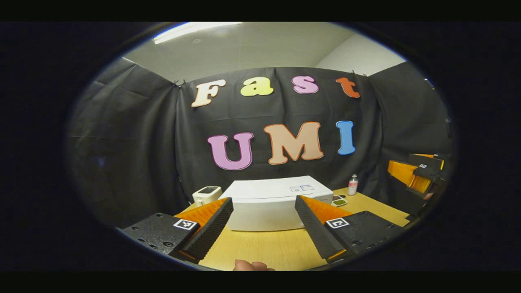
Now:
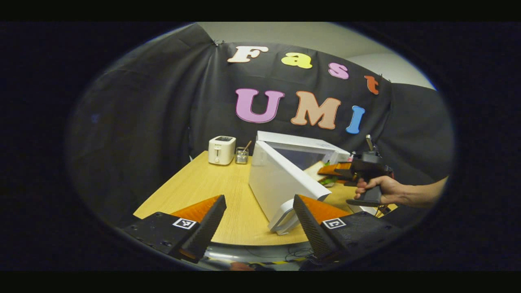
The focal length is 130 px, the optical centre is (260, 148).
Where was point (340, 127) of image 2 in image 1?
[330, 151]
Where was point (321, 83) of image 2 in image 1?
[290, 107]
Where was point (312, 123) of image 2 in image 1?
[294, 158]
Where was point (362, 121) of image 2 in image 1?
[355, 135]
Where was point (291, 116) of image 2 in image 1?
[268, 157]
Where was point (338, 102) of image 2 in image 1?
[316, 125]
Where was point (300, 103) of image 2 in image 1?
[272, 140]
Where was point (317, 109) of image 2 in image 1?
[294, 141]
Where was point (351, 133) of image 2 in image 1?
[347, 154]
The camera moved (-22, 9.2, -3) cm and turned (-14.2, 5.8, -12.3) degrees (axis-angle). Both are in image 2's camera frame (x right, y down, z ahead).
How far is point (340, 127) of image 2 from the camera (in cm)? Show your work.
Same point in image 1: (330, 151)
Lens distortion: too large to triangulate
Estimated depth ≈ 81.7 cm
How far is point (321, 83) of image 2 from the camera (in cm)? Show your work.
Same point in image 1: (290, 107)
Lens distortion: too large to triangulate
Estimated depth ≈ 73.6 cm
